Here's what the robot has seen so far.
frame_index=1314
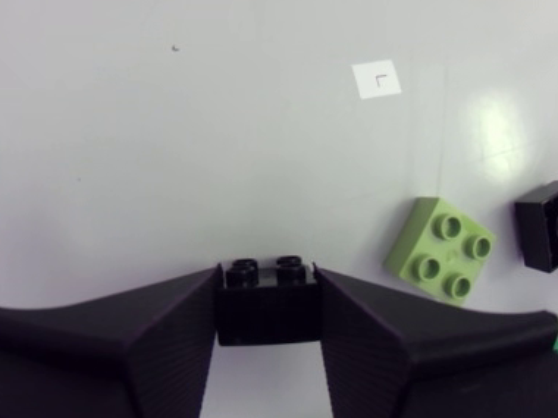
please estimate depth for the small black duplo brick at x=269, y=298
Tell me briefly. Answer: Approximately 10 cm.
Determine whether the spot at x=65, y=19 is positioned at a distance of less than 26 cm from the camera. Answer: Yes.
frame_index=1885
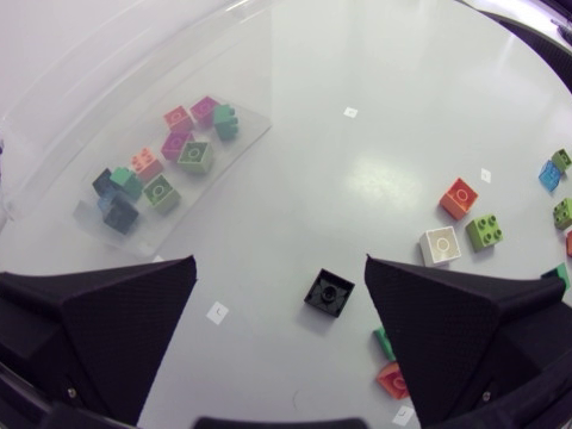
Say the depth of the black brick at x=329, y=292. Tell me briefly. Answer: 22 cm from the camera.
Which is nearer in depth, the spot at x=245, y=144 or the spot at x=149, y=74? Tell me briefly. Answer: The spot at x=149, y=74 is closest.
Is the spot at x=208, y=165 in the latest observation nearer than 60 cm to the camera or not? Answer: Yes.
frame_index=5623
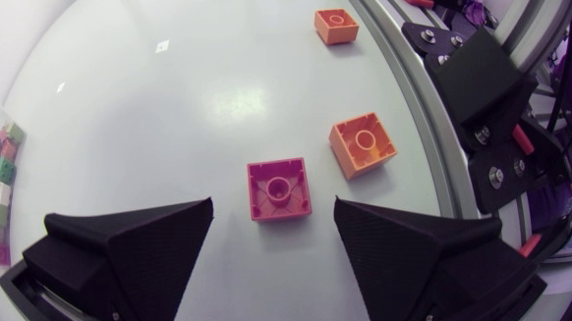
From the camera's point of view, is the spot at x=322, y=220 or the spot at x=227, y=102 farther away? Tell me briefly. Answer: The spot at x=227, y=102 sits farther back.
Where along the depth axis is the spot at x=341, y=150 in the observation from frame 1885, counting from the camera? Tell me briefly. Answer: Maybe 30 cm.
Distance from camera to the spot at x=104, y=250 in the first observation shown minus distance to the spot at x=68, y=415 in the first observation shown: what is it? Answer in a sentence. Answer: The spot at x=104, y=250 in the first observation shown is 9 cm farther back.
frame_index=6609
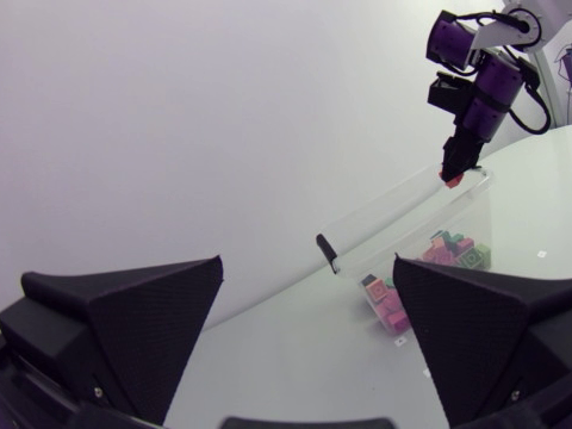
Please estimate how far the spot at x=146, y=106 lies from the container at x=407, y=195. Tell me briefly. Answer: My estimate is 64 cm.
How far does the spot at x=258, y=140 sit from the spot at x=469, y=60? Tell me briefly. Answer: ~51 cm
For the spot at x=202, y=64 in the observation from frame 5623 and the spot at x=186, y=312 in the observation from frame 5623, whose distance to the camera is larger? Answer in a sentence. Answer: That would be the spot at x=202, y=64 in the observation from frame 5623.
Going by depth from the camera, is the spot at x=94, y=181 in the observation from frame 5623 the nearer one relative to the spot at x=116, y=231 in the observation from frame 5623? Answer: No.
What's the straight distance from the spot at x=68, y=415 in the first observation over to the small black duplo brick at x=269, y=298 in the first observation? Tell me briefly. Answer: Approximately 7 cm.
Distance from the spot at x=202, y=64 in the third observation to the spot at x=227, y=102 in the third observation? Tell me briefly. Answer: They're about 5 cm apart.
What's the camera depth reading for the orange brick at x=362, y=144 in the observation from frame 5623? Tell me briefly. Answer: Depth: 14 cm.
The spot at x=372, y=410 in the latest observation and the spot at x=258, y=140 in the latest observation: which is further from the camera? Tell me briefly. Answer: It's the spot at x=258, y=140 in the latest observation.
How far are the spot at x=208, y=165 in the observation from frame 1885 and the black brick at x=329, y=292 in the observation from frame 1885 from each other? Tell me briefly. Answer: The distance is about 17 cm.
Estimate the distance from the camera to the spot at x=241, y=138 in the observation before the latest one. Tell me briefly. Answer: I'd say 15 cm.
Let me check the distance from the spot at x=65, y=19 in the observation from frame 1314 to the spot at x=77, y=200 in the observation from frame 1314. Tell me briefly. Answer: approx 9 cm
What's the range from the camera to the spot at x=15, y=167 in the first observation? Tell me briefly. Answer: About 13 cm.
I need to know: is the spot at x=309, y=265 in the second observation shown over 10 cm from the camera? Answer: Yes.
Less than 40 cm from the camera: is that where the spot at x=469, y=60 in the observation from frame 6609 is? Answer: Yes.
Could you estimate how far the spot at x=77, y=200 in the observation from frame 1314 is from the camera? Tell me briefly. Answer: Roughly 13 cm.
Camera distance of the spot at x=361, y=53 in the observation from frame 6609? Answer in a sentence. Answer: The camera is 65 cm from the spot at x=361, y=53 in the observation from frame 6609.
